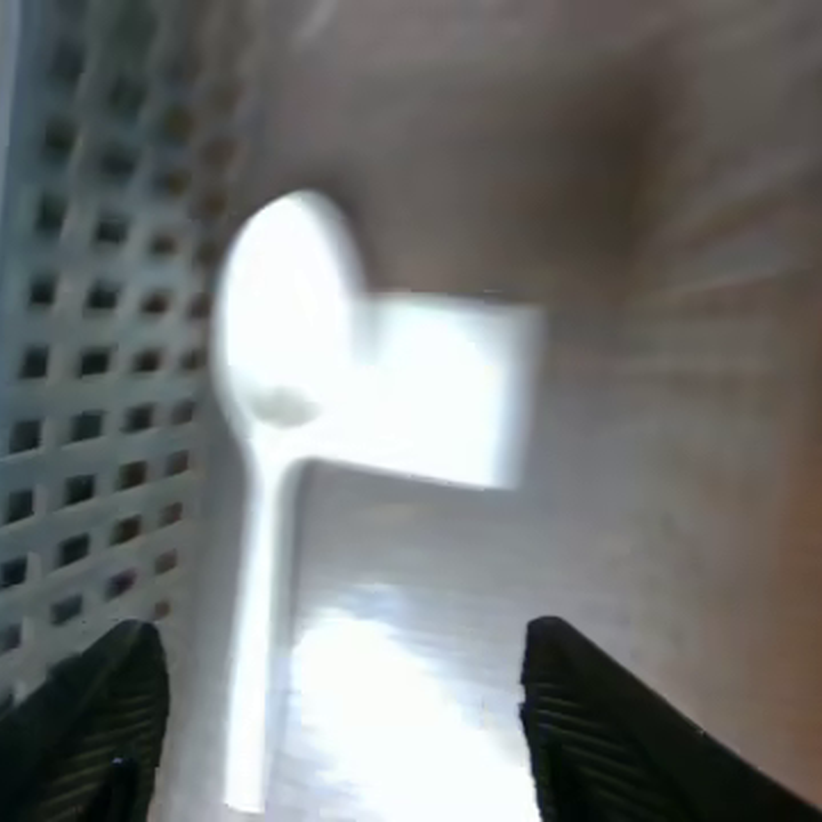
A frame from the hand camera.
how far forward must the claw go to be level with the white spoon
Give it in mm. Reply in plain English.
The white spoon is 113 mm ahead.
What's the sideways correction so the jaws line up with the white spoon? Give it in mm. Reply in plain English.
Just about 13 mm left.
